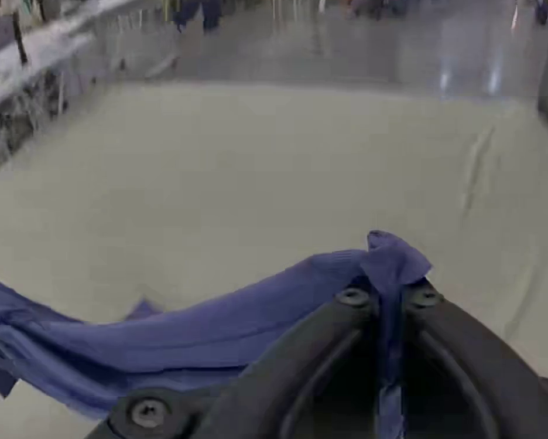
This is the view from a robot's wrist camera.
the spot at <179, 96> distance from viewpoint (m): 1.27
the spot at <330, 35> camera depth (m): 3.15
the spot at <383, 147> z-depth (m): 0.85
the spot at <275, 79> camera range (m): 2.48
